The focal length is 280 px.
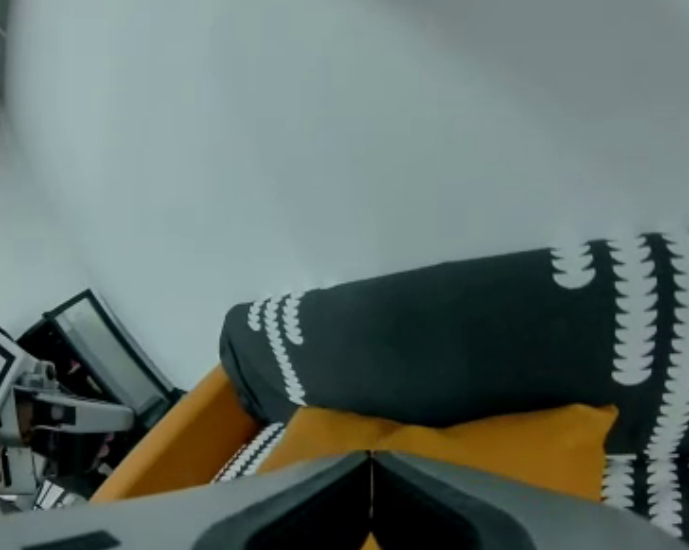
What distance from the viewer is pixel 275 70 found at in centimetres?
40.6

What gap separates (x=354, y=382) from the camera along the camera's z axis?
48.3cm

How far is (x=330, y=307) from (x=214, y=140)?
1.316 ft

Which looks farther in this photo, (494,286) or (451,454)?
(494,286)

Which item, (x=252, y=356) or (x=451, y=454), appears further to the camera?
(x=252, y=356)

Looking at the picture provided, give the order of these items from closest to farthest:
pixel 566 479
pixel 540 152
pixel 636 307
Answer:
pixel 566 479, pixel 636 307, pixel 540 152

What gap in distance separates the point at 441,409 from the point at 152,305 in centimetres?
122.4

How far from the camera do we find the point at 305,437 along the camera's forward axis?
440 millimetres

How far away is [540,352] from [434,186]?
0.842 ft

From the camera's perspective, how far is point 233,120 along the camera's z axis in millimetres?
487

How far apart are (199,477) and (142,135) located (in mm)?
865

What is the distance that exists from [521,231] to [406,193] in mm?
166

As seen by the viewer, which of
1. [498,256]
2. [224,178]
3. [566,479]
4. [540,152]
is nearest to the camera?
[566,479]

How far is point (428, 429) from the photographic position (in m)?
0.334

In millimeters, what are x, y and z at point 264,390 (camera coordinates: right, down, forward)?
(-204, 282, 669)

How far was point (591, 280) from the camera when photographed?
0.250 m

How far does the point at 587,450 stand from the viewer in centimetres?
19.8

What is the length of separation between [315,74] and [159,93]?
423 mm

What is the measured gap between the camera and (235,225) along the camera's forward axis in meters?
0.614

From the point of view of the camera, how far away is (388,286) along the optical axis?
437 millimetres

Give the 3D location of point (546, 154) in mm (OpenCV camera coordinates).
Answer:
(231, -148, 278)

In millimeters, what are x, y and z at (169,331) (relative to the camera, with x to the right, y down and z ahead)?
(-788, 240, 1183)

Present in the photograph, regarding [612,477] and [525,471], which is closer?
[525,471]
